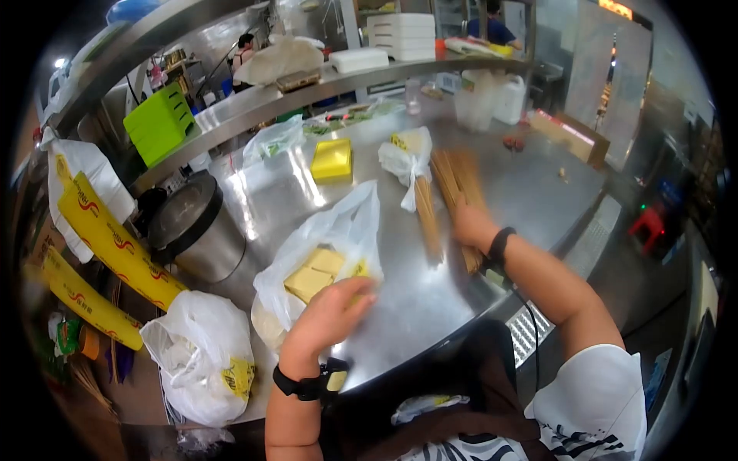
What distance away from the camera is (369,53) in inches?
17.04

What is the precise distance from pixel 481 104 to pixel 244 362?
1.086 meters

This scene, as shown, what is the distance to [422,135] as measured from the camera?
0.643 meters

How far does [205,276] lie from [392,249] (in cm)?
45.0

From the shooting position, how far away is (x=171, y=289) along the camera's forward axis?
1.177 feet

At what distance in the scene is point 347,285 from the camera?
314 mm

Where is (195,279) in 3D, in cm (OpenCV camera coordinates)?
(-43.0, 12.4, 46.4)

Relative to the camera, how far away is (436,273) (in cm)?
44.7

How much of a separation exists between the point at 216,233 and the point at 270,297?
0.228 meters

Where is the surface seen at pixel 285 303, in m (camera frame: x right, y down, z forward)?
(-0.137, 0.120, 0.360)

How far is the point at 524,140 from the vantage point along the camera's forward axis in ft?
2.412

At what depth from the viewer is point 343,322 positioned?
0.922ft

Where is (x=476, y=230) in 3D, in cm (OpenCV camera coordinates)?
(18.3, 0.1, 37.7)

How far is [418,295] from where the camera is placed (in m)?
0.418

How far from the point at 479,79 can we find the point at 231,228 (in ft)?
3.355

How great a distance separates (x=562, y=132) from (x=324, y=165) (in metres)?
1.172

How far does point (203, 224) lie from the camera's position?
0.393m
